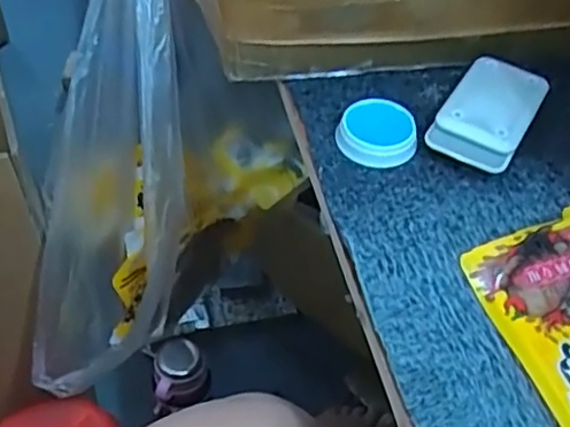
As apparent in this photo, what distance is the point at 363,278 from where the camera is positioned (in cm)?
44.2

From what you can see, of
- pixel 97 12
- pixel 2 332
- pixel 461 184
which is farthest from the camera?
pixel 2 332

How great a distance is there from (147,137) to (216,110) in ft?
0.954

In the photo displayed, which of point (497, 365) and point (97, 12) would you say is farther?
point (97, 12)

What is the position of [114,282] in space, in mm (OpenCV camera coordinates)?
(-207, 84, 834)

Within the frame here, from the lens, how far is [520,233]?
469mm

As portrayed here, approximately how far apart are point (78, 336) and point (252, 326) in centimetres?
43.8

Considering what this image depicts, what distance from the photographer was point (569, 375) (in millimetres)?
402

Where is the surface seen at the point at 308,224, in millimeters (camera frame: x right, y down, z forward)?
(39, 18, 1121)

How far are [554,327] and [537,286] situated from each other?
31 millimetres

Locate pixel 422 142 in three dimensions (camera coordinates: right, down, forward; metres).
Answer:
(0.105, -0.054, 0.518)

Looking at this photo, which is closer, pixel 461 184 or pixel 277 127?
pixel 461 184

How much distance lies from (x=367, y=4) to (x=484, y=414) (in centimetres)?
30.8

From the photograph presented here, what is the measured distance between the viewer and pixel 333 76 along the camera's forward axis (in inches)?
22.48

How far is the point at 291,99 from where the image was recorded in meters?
0.554

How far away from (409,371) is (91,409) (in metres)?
0.649

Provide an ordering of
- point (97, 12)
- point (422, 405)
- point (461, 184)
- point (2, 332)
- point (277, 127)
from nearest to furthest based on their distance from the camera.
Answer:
point (422, 405) < point (461, 184) < point (97, 12) < point (2, 332) < point (277, 127)

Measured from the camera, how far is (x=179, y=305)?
90.8 cm

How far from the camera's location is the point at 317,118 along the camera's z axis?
0.540 metres

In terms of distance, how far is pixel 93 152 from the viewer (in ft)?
2.688

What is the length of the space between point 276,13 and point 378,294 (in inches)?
8.99

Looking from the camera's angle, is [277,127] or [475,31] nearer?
[475,31]

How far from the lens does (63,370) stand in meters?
0.773
